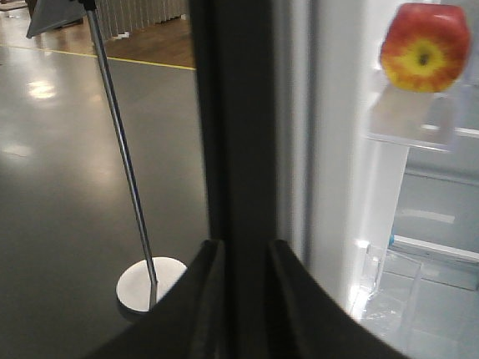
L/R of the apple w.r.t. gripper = right
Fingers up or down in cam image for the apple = up
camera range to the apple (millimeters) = 305
